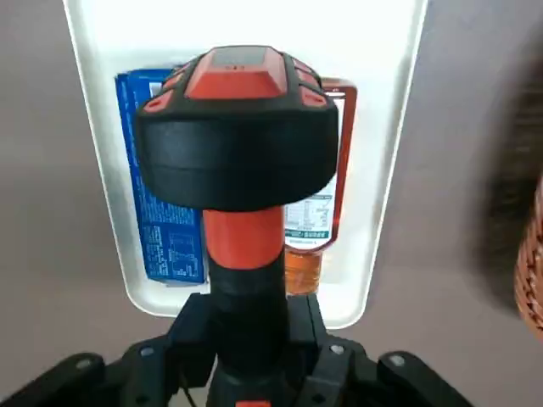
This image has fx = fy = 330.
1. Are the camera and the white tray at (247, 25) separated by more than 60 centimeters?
No
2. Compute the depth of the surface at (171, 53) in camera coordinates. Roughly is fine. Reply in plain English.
I'd say 26 centimeters.
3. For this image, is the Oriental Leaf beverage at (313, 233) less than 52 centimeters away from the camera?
Yes
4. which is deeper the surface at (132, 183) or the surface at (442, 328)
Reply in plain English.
The more distant is the surface at (442, 328).
